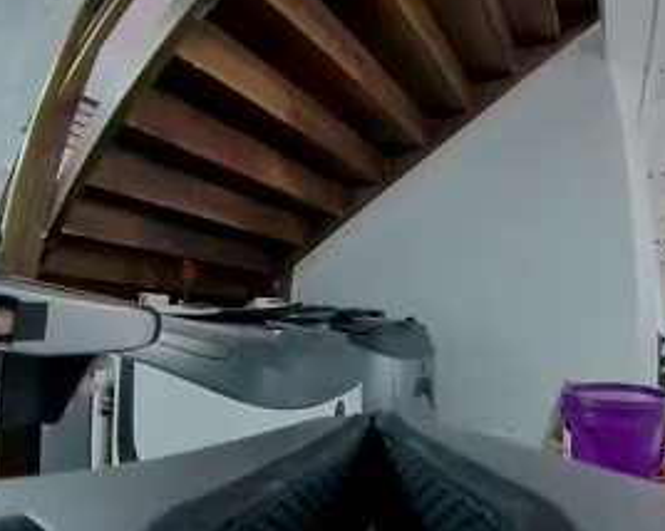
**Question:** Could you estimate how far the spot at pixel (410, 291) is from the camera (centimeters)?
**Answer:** about 175.5 cm

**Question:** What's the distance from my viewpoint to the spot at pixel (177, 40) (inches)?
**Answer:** about 34.9 in

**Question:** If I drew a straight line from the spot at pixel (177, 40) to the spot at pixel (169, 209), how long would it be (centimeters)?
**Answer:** about 75.4 cm

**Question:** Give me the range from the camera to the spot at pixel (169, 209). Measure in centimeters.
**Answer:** about 150.0 cm

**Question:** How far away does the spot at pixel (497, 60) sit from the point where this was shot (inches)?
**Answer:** about 54.7 in

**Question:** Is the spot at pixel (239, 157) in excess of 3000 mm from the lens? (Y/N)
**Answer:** N

